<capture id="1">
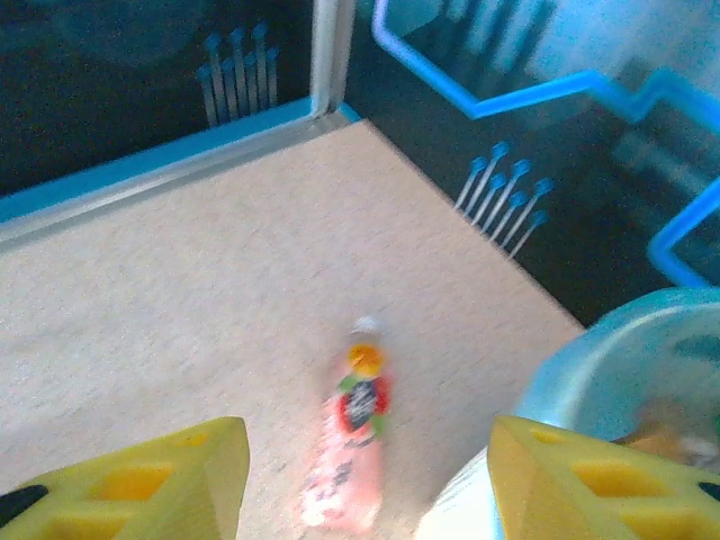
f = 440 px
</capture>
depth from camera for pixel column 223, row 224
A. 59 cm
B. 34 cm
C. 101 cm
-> A. 59 cm
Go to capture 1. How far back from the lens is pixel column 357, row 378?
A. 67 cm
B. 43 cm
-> B. 43 cm
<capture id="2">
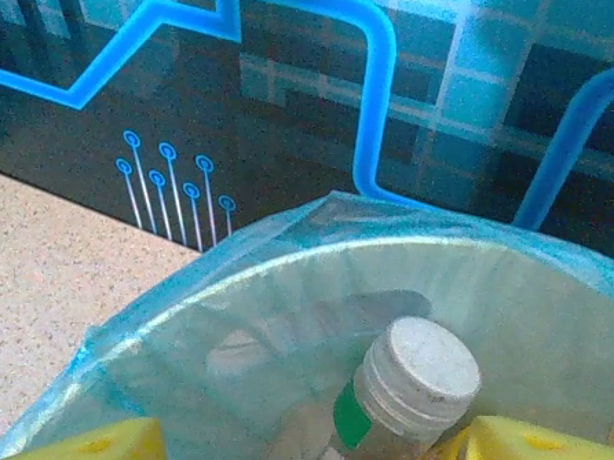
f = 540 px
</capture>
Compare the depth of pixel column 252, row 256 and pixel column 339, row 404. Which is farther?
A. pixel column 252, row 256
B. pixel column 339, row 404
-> B. pixel column 339, row 404
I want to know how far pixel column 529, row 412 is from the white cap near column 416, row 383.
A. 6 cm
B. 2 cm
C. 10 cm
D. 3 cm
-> A. 6 cm
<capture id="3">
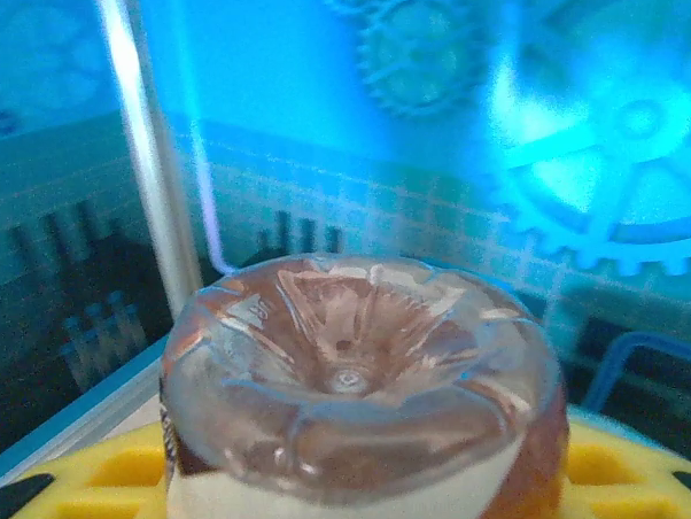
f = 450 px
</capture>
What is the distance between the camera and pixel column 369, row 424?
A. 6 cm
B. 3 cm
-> A. 6 cm
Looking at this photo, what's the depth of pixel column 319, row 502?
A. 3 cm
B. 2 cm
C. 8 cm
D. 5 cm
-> D. 5 cm
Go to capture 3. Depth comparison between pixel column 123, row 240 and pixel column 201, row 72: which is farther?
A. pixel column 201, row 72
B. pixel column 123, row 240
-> B. pixel column 123, row 240
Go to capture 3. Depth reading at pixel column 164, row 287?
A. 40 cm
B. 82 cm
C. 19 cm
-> B. 82 cm
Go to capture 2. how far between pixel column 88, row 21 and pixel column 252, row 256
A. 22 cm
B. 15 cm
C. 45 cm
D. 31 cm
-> D. 31 cm
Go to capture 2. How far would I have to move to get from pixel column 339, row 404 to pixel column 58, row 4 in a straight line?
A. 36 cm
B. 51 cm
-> A. 36 cm
